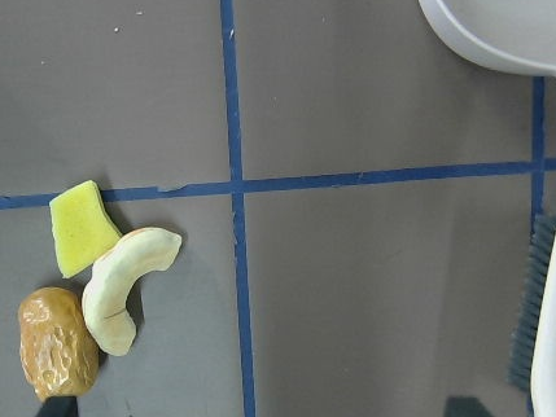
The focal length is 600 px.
object width the yellow wedge ... 0.049 m
distance from camera to the yellow wedge ... 0.488 m
est. distance the yellow wedge at pixel (84,225) to the pale curved slice at pixel (123,288) ... 0.062 m
